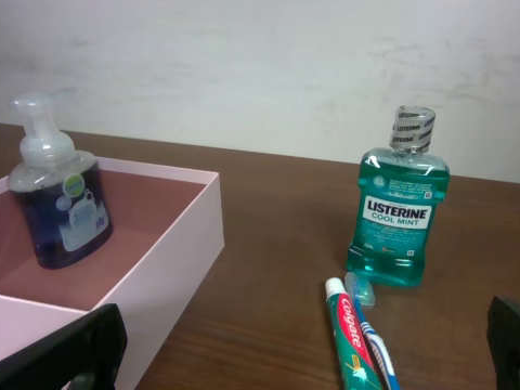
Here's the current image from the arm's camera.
### Interpolating halfway from the soap bottle seen at 60,206 toward the mouthwash seen at 395,221, is the new point to the left or right of where you started? Format: JSON
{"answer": "right"}

### A cursor meant for the mouthwash seen at 395,221 was placed on the soap bottle seen at 60,206 by mistake. Which direction, as seen in this photo, corrects it: left or right? Format: JSON
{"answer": "right"}

